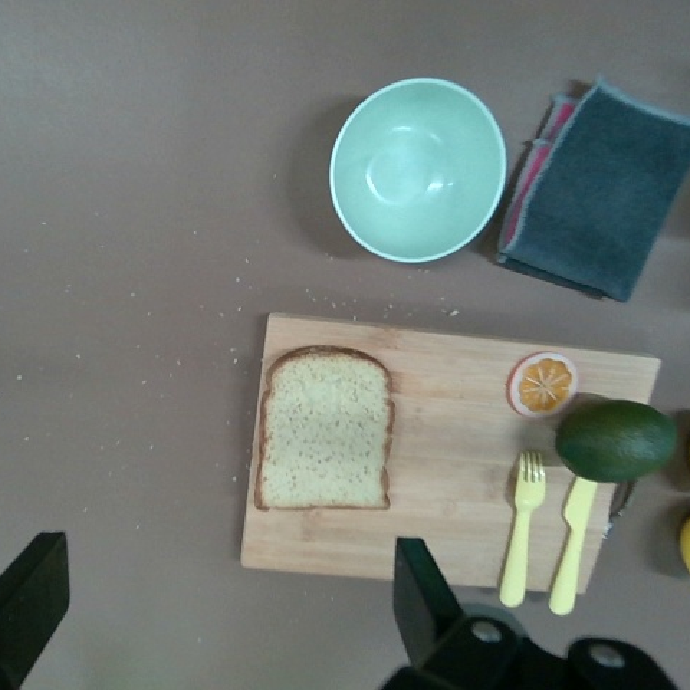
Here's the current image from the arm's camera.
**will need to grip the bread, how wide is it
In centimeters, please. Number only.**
10.8

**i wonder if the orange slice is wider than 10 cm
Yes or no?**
No.

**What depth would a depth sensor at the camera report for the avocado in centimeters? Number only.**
41.6

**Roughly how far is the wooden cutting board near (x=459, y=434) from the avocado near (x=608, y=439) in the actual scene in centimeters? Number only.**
11.0

